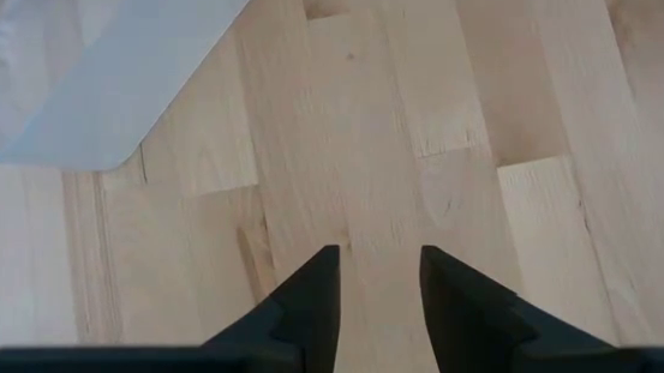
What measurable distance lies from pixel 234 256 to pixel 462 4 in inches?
8.35

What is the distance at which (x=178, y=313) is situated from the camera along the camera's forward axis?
9.06 inches

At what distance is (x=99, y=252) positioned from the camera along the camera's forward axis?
0.24 meters

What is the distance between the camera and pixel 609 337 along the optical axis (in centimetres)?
21.2

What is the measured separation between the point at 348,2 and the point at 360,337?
0.21 meters

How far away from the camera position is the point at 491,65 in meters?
0.24

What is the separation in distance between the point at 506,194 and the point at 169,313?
0.21 metres

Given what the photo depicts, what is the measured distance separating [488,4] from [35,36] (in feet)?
0.95

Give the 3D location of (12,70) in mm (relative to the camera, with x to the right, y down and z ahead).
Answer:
(-203, -74, 257)

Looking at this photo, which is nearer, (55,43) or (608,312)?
(608,312)

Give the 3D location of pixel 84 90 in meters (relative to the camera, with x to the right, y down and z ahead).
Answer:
(-0.109, -0.042, 0.177)

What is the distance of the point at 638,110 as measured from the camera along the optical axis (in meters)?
0.23

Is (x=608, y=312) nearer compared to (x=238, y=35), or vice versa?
(x=608, y=312)

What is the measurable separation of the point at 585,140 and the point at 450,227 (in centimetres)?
9.9

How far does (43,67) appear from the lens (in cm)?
25.6

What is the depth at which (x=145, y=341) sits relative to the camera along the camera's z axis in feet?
0.75

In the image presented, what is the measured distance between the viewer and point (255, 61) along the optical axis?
9.81 inches

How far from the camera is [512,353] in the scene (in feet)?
0.19

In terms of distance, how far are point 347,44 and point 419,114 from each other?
6.3 cm

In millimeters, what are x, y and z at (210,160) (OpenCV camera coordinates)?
(-74, -16, 242)
